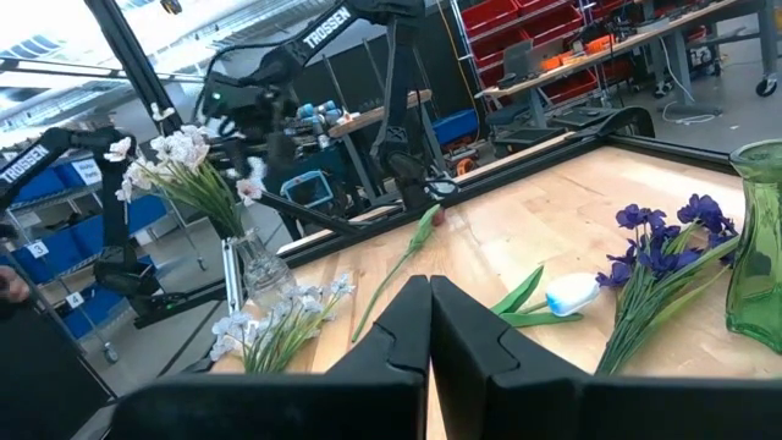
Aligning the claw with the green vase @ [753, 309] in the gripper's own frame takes 226 mm to the right and 89 mm down.
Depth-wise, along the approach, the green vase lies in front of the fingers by 124 mm.
